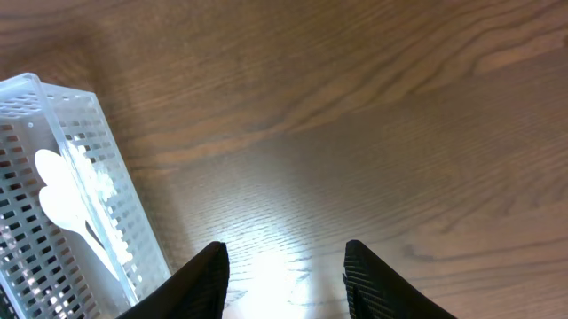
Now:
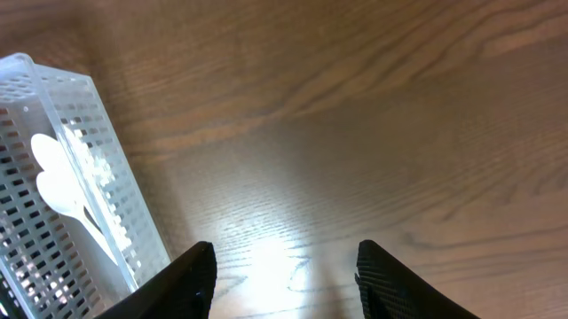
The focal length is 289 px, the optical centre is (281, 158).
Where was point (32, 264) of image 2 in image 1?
[33, 279]
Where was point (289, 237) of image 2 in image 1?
[290, 250]
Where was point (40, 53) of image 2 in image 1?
[46, 71]
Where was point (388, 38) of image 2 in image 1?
[384, 55]
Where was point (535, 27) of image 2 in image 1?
[526, 44]
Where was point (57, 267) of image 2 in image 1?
[57, 282]
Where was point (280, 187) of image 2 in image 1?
[280, 200]
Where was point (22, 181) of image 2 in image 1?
[25, 196]
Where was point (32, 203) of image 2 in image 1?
[34, 218]
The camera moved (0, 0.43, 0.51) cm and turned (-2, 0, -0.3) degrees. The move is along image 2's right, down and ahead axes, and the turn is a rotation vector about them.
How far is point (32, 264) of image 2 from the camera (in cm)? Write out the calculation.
In image 1: (33, 279)
Lens distortion: small
Corrected for the turn = (33, 279) rotated by (2, 0, 0.3) degrees = (36, 266)
Shift in x = 36 - 32 = 4 px, too small to triangulate
Depth ≈ 31.0 cm
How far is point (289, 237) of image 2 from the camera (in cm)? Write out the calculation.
In image 1: (290, 250)
Lens distortion: small
Corrected for the turn = (290, 250) rotated by (2, 0, 0.3) degrees = (289, 239)
Shift in y = 239 - 237 = 2 px, too small to triangulate
Depth ≈ 36.6 cm
